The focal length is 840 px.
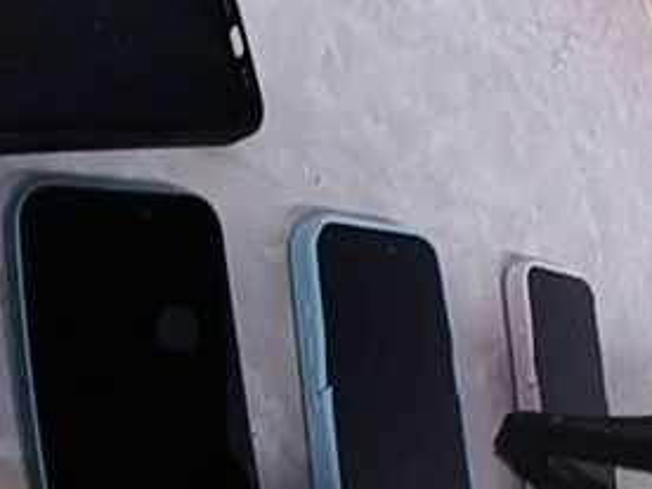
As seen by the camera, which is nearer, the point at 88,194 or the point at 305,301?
the point at 88,194

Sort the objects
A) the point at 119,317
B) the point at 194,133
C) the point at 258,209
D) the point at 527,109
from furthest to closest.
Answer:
1. the point at 527,109
2. the point at 258,209
3. the point at 194,133
4. the point at 119,317

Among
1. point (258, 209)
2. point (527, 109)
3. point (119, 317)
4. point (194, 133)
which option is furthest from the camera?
point (527, 109)

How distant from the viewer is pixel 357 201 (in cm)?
33.1

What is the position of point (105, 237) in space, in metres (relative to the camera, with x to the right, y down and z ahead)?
(-0.063, -0.001, 0.233)

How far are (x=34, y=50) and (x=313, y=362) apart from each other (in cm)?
13.5

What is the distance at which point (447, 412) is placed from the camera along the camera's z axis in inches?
12.49

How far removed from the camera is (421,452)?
30.1 cm

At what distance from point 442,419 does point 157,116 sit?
156 mm

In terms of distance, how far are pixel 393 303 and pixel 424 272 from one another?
2.4 centimetres

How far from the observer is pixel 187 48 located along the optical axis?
0.901 ft

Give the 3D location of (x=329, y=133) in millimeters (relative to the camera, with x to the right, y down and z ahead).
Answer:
(1, -44, 329)

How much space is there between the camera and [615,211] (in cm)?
52.3

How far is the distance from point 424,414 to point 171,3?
0.174m

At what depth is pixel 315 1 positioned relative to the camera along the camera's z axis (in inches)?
13.61

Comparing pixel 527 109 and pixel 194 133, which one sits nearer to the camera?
pixel 194 133

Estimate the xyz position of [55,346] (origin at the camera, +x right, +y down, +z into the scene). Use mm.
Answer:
(-71, 28, 213)

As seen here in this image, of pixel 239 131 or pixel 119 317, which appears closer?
pixel 119 317

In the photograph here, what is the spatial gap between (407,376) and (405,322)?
0.068 ft

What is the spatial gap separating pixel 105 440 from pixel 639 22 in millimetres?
628

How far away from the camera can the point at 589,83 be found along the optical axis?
55.1 centimetres

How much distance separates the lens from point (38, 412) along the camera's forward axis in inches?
8.08

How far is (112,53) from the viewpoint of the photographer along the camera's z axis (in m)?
0.252
